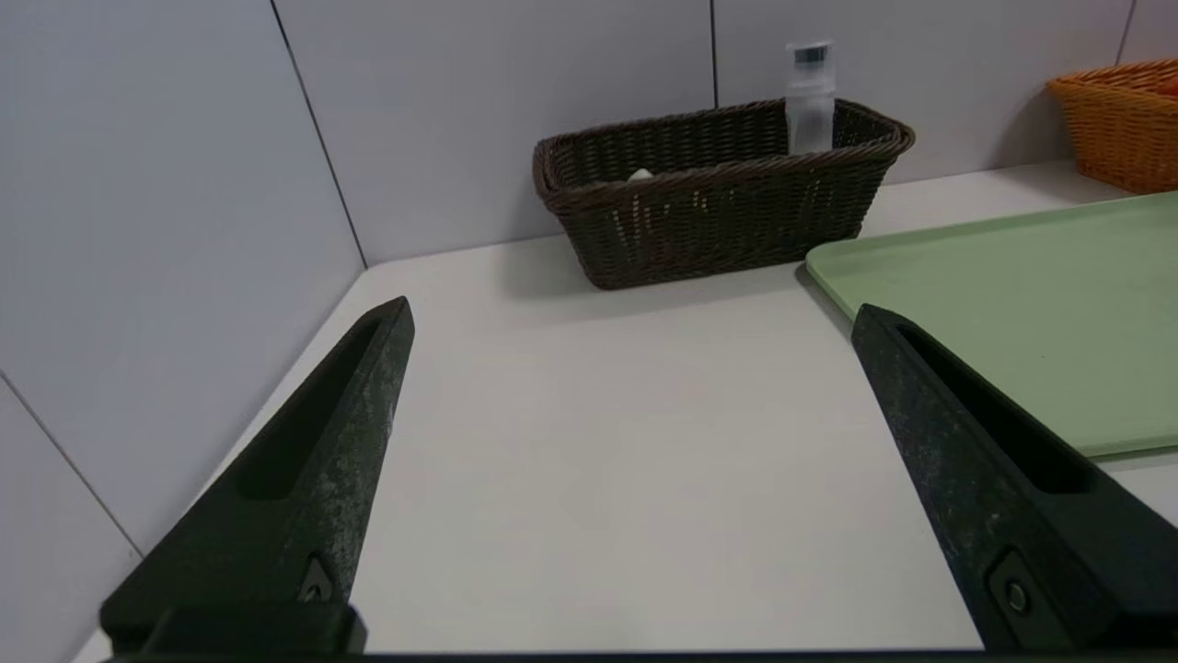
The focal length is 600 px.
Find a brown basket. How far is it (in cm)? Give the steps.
Position in the image: (718, 203)
Edge pixels: (558, 216), (892, 163)
Size in the image = √((892 − 558)² + (216 − 163)²) = 338 px
Real size ≈ 25.7 cm
Depth = focal length × real size ÷ size in the image = 600 × 25.7 ÷ 338 = 45.6 cm
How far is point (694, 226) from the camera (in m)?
0.47
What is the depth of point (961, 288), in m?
0.42
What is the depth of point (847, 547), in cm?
25.3
